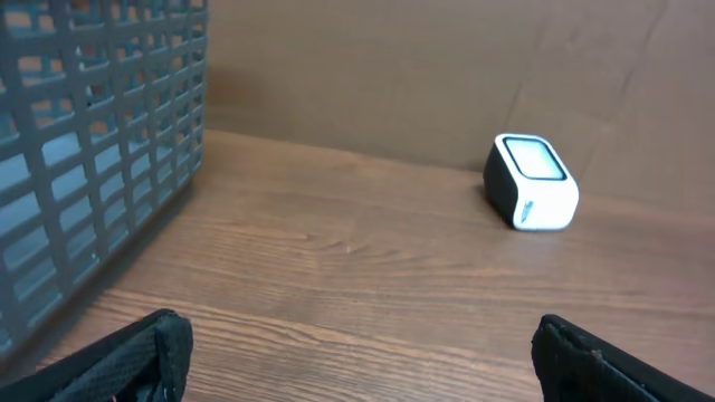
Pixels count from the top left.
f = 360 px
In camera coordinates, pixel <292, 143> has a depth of 62.4 cm.
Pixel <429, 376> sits 27.3 cm from the camera.
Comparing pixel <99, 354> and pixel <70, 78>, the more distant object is pixel <70, 78>.
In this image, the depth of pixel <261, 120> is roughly 62.1 cm.
